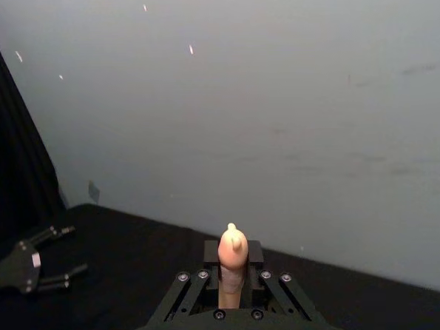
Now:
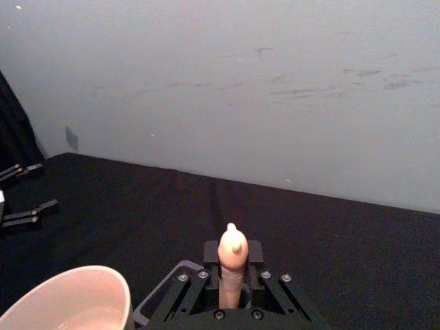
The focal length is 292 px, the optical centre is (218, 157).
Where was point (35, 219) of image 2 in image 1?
[67, 284]
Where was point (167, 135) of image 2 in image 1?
[186, 196]
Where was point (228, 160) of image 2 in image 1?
[244, 225]
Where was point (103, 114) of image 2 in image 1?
[127, 172]
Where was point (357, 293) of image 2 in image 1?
out of view
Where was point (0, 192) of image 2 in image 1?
[37, 255]
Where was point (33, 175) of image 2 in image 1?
[66, 238]
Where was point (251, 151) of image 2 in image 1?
[265, 218]
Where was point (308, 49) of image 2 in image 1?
[319, 135]
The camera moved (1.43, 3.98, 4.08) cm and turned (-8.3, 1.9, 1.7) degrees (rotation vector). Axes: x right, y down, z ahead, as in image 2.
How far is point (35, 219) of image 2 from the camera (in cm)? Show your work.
In image 1: (67, 284)
Lens distortion: small
With the camera's turn undone = (67, 284) rotated by (8.3, -1.9, -1.7) degrees = (66, 242)
Parallax in x = 66 − 35 = 31 px
Pixels from centre = 66 − 218 = -152 px
Depth = (focal length × move right − pixels from centre × move ahead) ÷ parallax = (292 × 1.43 − (-152) × 4.08) ÷ 31 = (417.56 − (-620.16)) ÷ 31 = 1037.72 ÷ 31 = 33.5 cm
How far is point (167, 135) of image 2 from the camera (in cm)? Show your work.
In image 1: (186, 196)
Lens distortion: small
With the camera's turn undone = (186, 196) rotated by (8.3, -1.9, -1.7) degrees = (177, 155)
Parallax in y = 155 − 135 = 20 px
Pixels from centre = 155 − 157 = -2 px
Depth = (focal length × move down − pixels from centre × move ahead) ÷ parallax = (292 × 3.98 − (-2) × 4.08) ÷ 20 = (1162.16 − (-8.16)) ÷ 20 = 1170.32 ÷ 20 = 58.5 cm
